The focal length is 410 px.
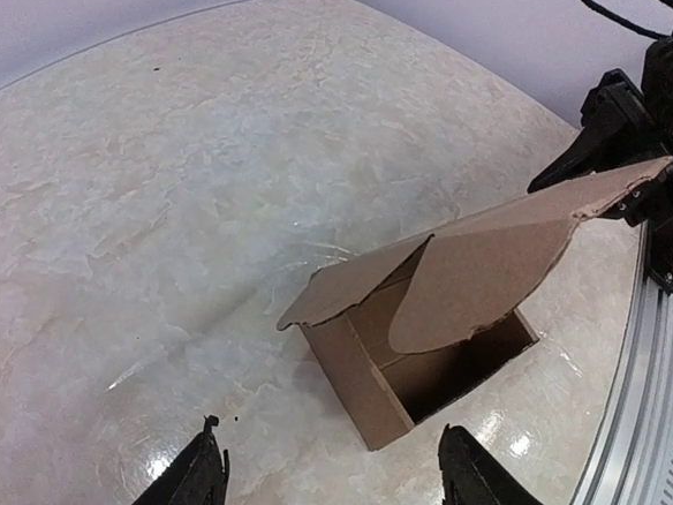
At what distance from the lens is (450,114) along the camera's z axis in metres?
0.48

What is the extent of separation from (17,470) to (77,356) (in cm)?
8.7

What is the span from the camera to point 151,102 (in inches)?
14.88

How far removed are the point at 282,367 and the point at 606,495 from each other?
27.2 cm

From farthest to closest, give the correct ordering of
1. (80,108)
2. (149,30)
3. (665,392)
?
(149,30)
(80,108)
(665,392)

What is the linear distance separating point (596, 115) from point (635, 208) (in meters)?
0.07

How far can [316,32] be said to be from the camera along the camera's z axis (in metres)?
0.55

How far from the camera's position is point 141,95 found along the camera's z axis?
382 mm

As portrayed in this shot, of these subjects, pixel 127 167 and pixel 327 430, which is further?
pixel 127 167

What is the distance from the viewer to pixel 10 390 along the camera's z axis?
0.19m

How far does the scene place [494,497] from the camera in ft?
0.20

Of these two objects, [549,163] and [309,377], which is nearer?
[309,377]

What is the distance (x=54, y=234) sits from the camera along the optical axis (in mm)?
265

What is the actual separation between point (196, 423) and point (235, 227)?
151 millimetres

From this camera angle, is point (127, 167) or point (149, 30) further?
point (149, 30)

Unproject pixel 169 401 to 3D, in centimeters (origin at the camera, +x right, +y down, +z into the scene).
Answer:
(-10.0, 9.1, 22.1)

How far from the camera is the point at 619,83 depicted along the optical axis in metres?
0.20

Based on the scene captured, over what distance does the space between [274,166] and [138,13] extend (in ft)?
1.28

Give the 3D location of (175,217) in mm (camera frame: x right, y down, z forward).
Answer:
(-125, -27, 301)

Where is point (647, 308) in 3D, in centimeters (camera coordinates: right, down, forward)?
(34.6, 6.3, 35.9)

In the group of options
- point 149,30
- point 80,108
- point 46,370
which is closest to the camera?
point 46,370

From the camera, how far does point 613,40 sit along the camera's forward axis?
1.608ft

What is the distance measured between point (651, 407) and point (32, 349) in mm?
510
